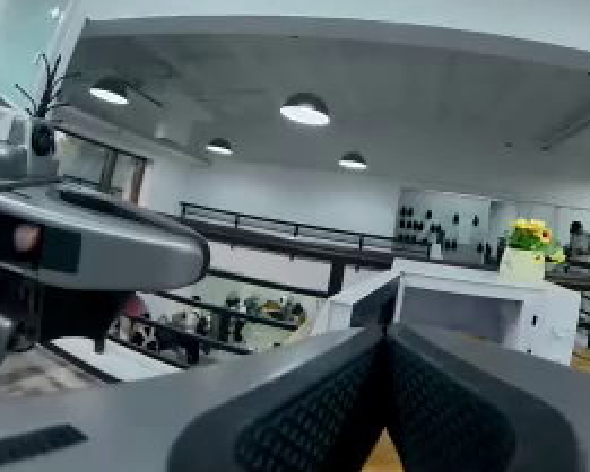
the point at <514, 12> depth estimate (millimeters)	1248
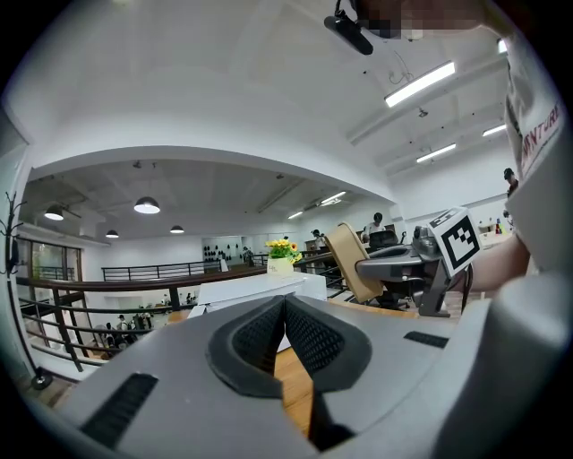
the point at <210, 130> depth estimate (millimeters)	1119
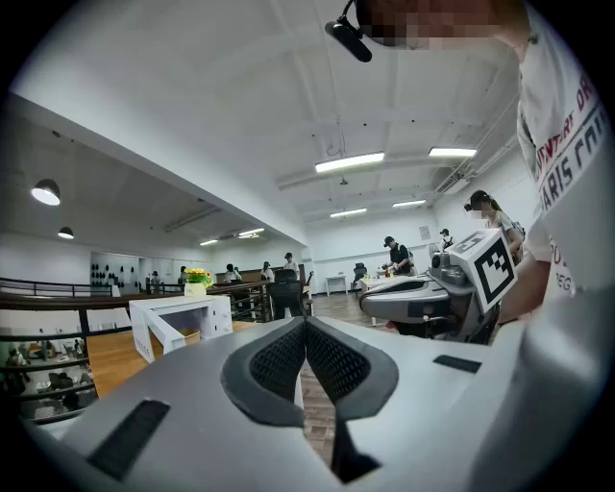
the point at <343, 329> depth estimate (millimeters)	83
